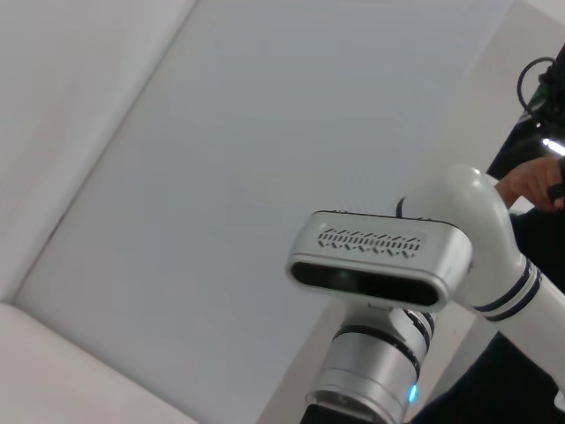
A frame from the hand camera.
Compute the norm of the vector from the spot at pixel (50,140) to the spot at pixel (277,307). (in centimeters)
about 35.8 centimeters
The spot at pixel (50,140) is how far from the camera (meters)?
about 0.615 meters
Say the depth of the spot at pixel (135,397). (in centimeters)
about 70.0 centimeters
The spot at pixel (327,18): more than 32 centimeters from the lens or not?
yes
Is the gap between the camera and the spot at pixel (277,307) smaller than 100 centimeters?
yes
